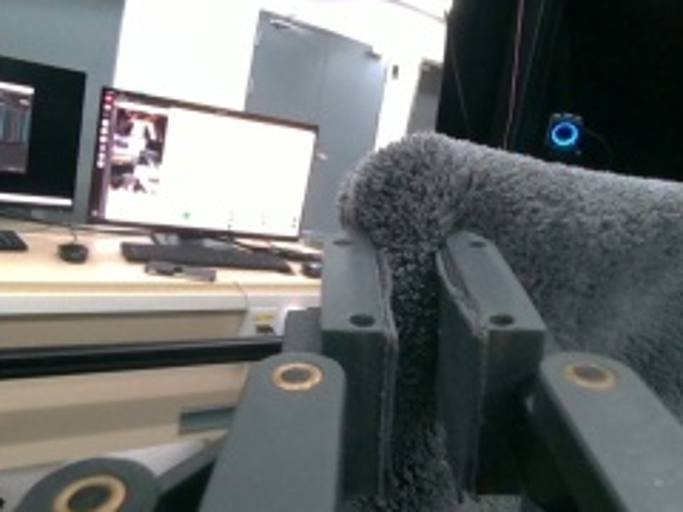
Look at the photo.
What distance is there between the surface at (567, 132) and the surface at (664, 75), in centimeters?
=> 22.5 centimeters
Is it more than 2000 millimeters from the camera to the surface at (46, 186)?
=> no
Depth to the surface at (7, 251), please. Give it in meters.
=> 1.357 meters
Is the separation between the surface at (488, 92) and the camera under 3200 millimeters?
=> yes
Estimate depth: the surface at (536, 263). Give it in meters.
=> 0.153 meters
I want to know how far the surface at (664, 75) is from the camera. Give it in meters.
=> 1.267 meters
